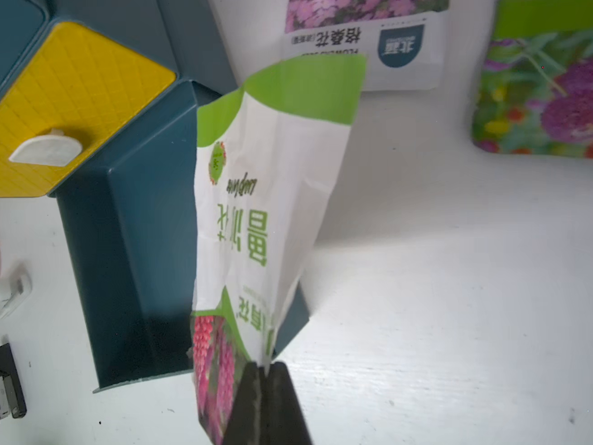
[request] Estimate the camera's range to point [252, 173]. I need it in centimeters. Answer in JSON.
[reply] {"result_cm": 10}
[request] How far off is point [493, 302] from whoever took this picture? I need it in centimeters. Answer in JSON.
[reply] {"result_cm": 19}
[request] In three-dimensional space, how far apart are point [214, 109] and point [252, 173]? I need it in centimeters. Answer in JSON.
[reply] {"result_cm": 4}
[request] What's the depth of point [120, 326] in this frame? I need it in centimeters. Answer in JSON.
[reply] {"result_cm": 28}
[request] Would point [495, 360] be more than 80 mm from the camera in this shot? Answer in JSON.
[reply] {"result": true}
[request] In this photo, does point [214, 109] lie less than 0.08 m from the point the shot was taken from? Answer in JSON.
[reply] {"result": false}
